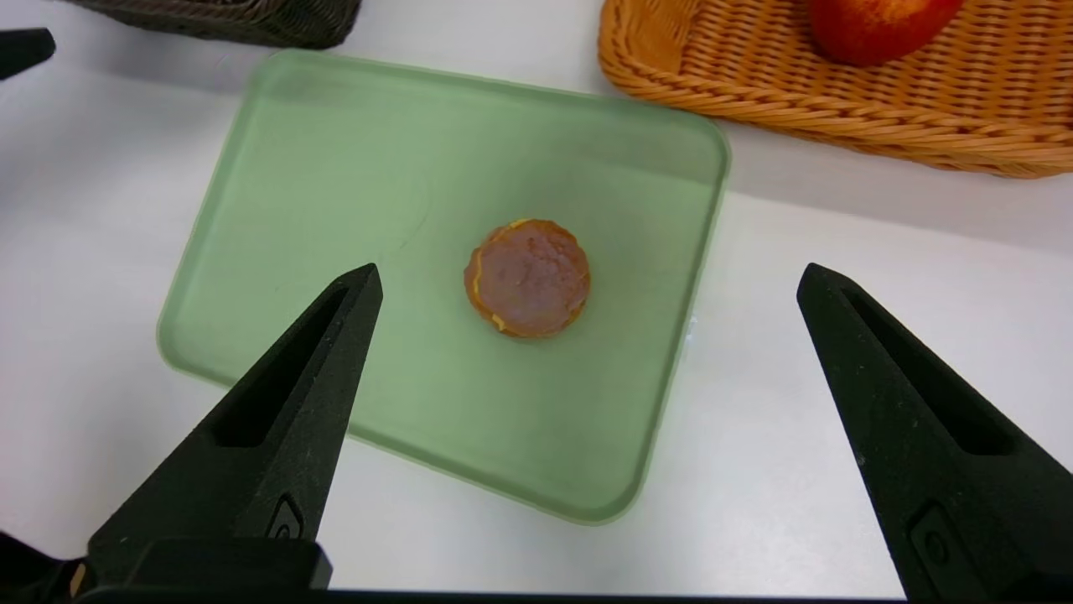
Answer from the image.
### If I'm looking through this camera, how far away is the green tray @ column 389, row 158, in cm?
It's about 41.3 cm away.

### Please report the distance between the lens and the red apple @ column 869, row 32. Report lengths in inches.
Close to 11.4 in.

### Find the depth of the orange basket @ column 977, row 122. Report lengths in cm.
Depth: 24.4 cm.

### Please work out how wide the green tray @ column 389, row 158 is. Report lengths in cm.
Somewhere near 27.4 cm.

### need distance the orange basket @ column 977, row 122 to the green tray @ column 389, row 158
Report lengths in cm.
Straight line: 35.7 cm.

